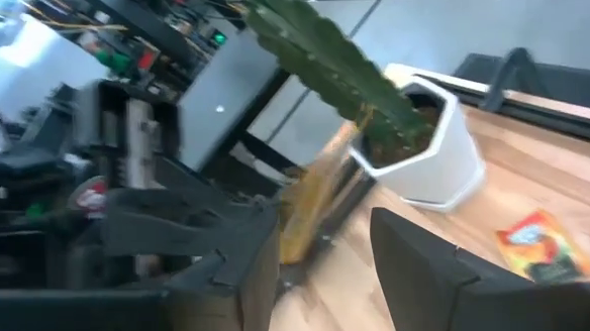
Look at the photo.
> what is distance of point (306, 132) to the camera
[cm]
About 242.6 centimetres from the camera.
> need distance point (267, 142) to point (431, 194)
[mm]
I get 2440 millimetres.
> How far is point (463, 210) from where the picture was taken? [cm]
Its depth is about 43.6 centimetres.
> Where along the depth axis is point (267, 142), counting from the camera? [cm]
Roughly 281.8 centimetres.
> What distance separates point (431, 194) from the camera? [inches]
I'd estimate 16.7 inches.
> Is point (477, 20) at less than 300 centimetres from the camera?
yes
